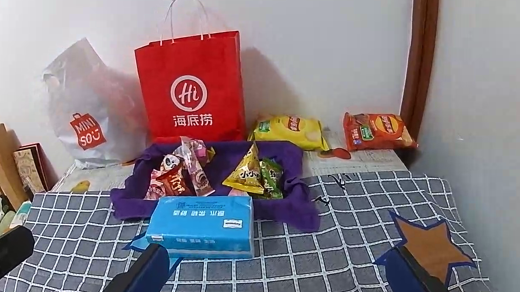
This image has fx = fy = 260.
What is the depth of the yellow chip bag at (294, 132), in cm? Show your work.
True size ≈ 16.3 cm
Endpoints: (255, 127), (322, 136)
Size in pixels = √((322 - 255)² + (136 - 127)²) = 68 px
Depth = focal length × true size / size in pixels = 260 × 16.3 / 68 = 62.3 cm
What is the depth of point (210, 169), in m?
0.55
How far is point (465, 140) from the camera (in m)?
0.48
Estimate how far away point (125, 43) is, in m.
0.53
